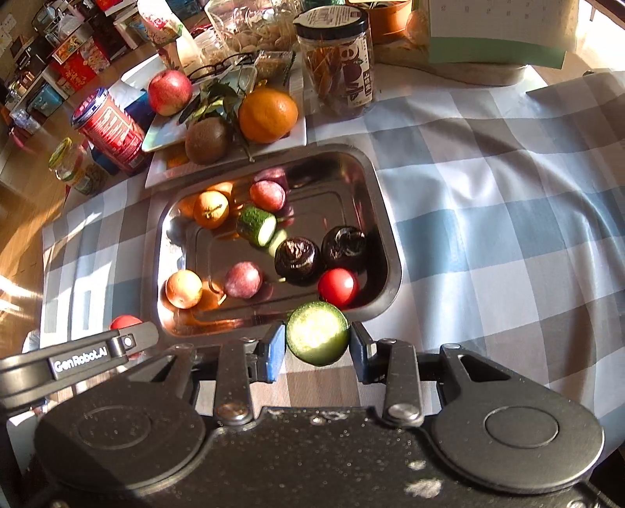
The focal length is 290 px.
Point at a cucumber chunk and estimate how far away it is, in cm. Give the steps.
Location: (256, 226)
Opposite edges: (237, 217), (273, 235)
Apparent span = √((273 − 237)² + (235 − 217)²) = 40 px
Physical span ≈ 4.1 cm
Distance from the camera = focal length × physical span ÷ apparent span = 290 × 4.1 ÷ 40 = 29.7 cm
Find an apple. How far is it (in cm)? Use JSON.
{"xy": [170, 92], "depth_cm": 35.1}
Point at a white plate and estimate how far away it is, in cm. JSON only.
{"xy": [297, 135], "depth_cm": 32.5}
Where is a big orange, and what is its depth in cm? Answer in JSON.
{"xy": [268, 114], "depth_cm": 28.3}
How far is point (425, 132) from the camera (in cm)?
31.4
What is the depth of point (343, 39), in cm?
23.7
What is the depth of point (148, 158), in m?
0.40
